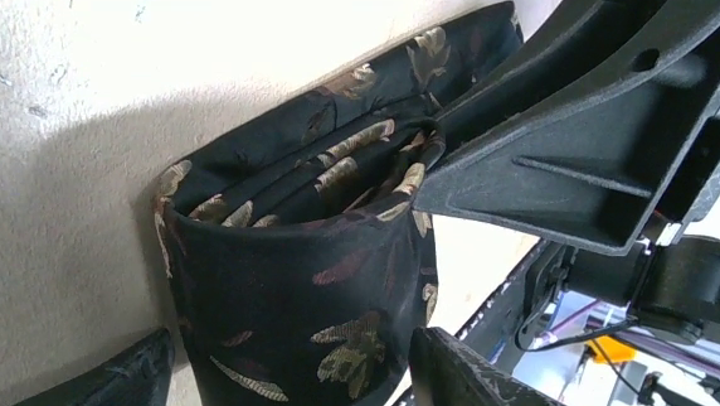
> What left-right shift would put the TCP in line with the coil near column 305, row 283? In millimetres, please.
right 2mm
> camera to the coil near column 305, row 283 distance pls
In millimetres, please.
122mm
